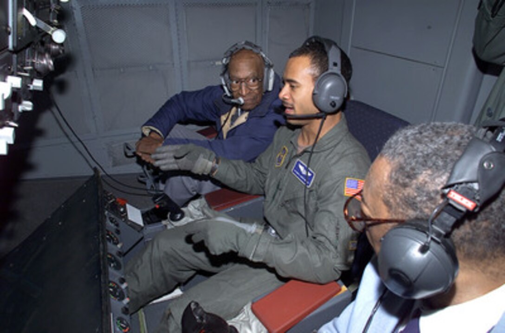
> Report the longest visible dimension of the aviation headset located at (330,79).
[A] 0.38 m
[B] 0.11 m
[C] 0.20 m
C
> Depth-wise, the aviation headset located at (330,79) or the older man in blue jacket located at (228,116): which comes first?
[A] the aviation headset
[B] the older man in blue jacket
A
